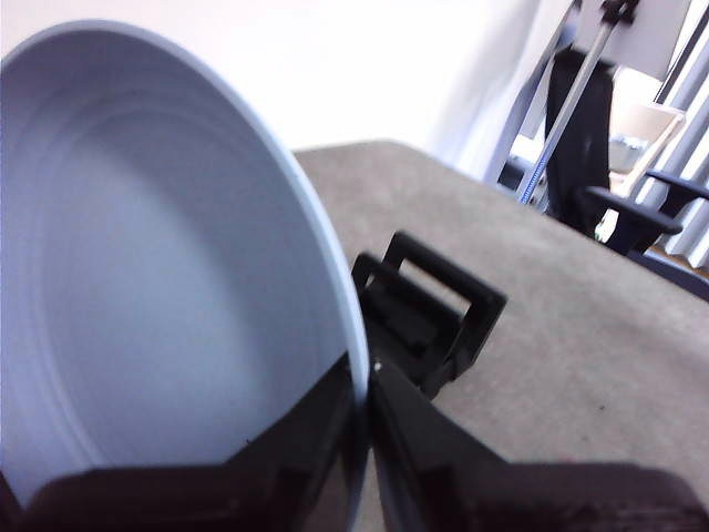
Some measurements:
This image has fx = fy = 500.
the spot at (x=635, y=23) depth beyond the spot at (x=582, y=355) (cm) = 49
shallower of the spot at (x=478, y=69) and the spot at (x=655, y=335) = spot at (x=655, y=335)
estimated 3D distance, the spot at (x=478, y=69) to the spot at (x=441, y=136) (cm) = 16
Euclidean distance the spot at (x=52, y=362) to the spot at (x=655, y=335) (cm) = 61
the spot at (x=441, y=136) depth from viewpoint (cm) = 112
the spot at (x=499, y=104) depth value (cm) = 127
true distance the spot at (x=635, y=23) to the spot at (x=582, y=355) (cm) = 82
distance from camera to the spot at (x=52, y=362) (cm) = 19
